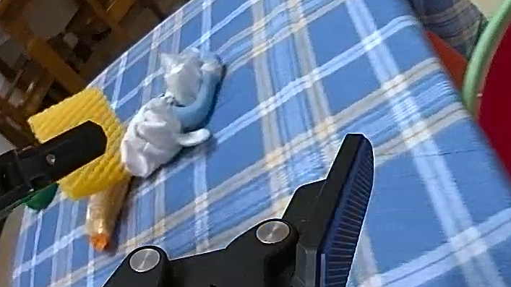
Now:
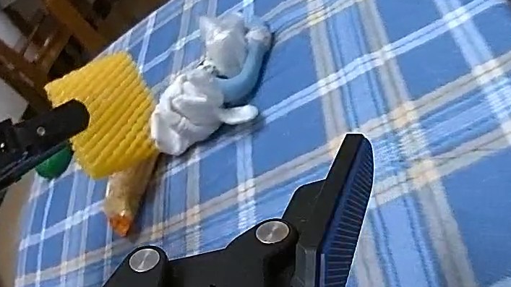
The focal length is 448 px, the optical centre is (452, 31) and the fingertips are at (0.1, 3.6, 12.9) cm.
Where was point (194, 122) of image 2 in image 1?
[157, 146]
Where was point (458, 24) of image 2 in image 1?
[373, 46]
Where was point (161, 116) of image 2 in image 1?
[129, 142]
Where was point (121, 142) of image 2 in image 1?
[95, 167]
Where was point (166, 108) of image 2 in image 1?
[133, 135]
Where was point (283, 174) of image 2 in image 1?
[229, 187]
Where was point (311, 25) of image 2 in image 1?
[255, 56]
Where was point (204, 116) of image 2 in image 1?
[165, 141]
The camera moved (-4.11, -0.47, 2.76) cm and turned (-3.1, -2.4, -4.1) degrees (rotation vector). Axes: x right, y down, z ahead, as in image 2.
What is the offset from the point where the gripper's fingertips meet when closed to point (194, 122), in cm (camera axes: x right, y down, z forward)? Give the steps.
Same point in image 1: (157, 146)
Lens distortion: too large to triangulate
Estimated depth ≈ 24.5 cm
Right of the camera ≈ -16.3 cm
Down from the camera ≈ 5.8 cm
From the fingertips = (right, down, depth) − fingertips = (-16.3, 5.8, 24.5) − (0.1, 3.6, 12.9) = (-16.4, 2.2, 11.6) cm
Between the fingers? no
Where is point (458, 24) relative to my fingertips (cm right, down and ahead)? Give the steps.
Same point in image 1: (373, 46)
Lens distortion: small
Corrected for the turn = (373, 46) rotated by (3.1, 2.4, 4.1) degrees = (392, 17)
Parallax in x = 392 − 458 = -66 px
Pixels from centre = 392 − 452 = -60 px
Depth = (focal length × move right − pixels from centre × move ahead) ÷ parallax = (448 × (-4.11) − (-60) × 2.76) ÷ (-66) = (-1841.28 − (-165.6)) ÷ (-66) = -1675.68 ÷ (-66) = 25.4 cm
Right of the camera = (x − centre x) × depth ÷ focal length = (458 − 452) × 25.4 ÷ 448 = 0.3 cm
Down from the camera = (y − centre y) × depth ÷ focal length = (24 − 31) × 25.4 ÷ 448 = -0.4 cm
From the fingertips = (right, down, depth) − fingertips = (0.3, -0.4, 25.4) − (0.1, 3.6, 12.9) = (0.2, -4.0, 12.5) cm
Between the fingers? no
